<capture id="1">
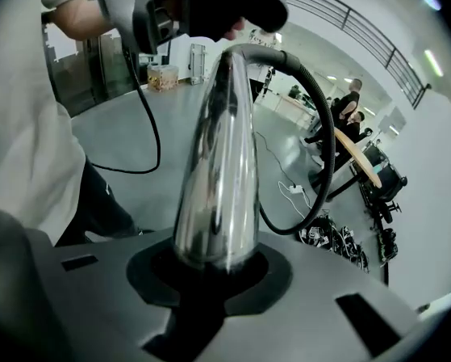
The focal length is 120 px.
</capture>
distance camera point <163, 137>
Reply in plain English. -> Around 1.34 meters.
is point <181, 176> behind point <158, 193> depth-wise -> Yes.
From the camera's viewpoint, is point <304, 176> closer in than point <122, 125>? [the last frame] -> No.
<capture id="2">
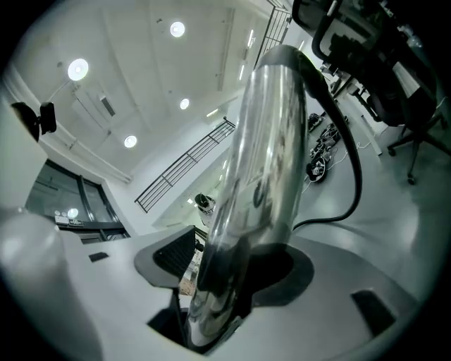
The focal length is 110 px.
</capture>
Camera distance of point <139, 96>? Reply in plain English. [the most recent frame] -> 3.30 meters, roughly.
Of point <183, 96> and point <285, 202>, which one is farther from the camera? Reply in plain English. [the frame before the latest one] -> My answer is point <183, 96>.
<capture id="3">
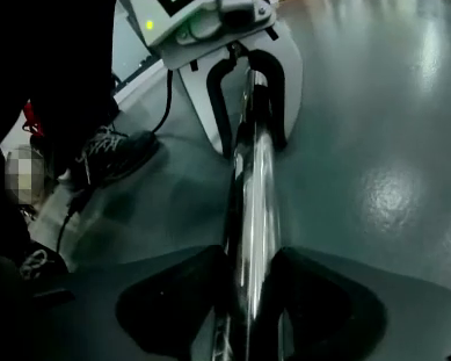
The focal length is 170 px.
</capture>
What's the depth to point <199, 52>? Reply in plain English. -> 0.13 meters or so.
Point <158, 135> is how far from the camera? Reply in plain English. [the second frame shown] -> Depth: 5.06 meters.
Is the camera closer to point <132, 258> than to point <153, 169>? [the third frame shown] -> Yes.
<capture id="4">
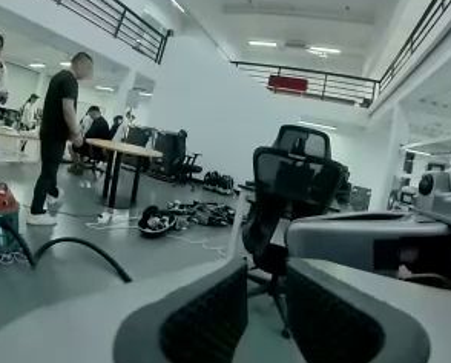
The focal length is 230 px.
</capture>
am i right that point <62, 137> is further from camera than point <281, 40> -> No.
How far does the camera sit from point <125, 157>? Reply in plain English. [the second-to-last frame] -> Approximately 0.29 meters.
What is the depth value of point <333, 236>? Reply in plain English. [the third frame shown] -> Roughly 0.10 meters.
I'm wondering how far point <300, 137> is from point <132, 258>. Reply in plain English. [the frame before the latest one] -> 0.22 meters or so.
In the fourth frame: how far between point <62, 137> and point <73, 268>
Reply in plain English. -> They're about 1.28 meters apart.
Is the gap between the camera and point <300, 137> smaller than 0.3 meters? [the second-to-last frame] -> Yes.
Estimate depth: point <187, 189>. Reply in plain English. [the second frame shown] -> Point <187, 189> sits about 4.52 meters away.
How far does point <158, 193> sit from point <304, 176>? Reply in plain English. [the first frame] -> Around 1.98 meters, point to point.
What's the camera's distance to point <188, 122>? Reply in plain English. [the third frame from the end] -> The camera is 5.63 meters from point <188, 122>.
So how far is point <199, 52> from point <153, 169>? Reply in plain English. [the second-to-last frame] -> It's about 0.18 meters.
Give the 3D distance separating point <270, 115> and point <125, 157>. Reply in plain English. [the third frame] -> 0.25 meters
